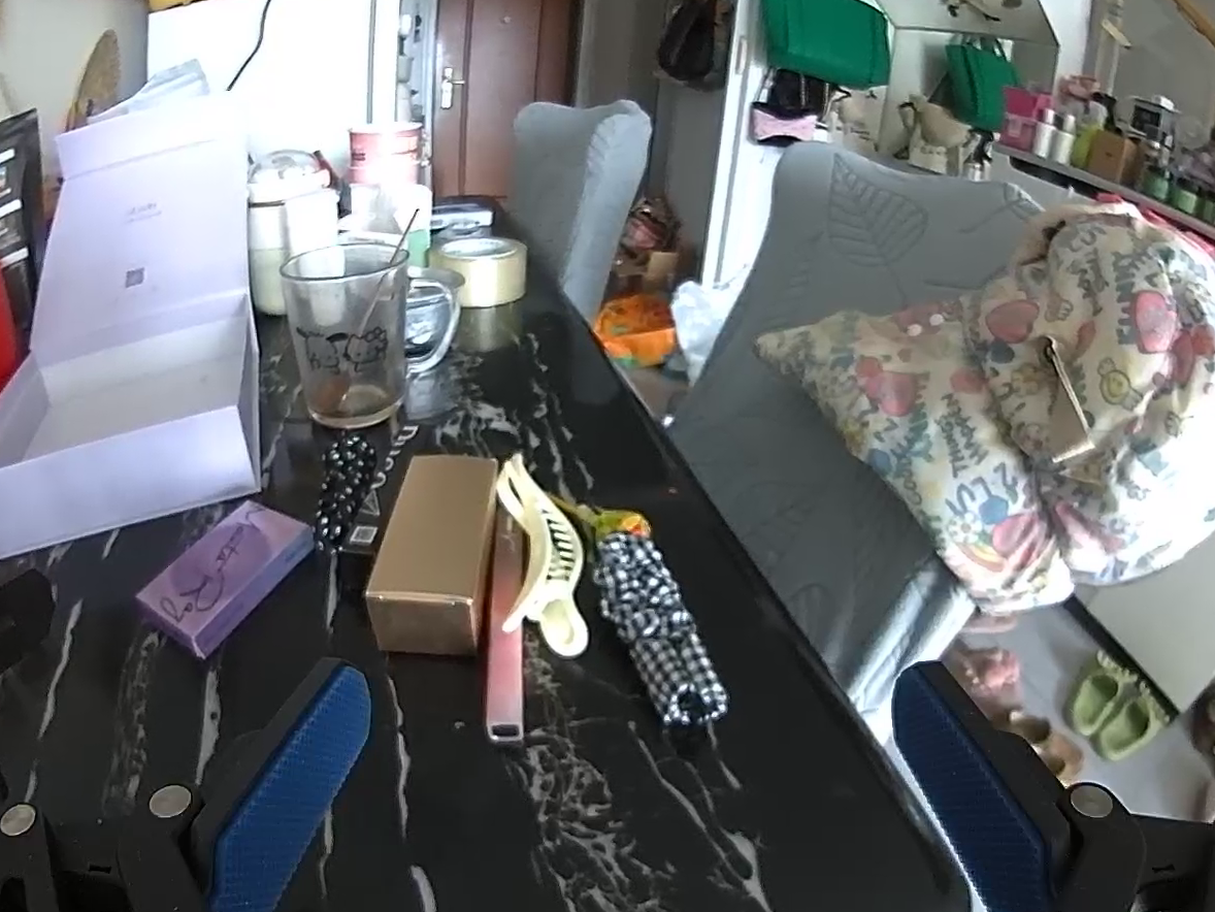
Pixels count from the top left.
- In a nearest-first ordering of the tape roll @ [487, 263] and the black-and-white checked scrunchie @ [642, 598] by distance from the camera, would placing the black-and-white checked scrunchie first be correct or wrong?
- correct
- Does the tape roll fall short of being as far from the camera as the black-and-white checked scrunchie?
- no
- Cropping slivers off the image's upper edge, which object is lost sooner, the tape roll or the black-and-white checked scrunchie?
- the tape roll
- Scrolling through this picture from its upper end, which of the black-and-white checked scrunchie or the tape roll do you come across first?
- the tape roll
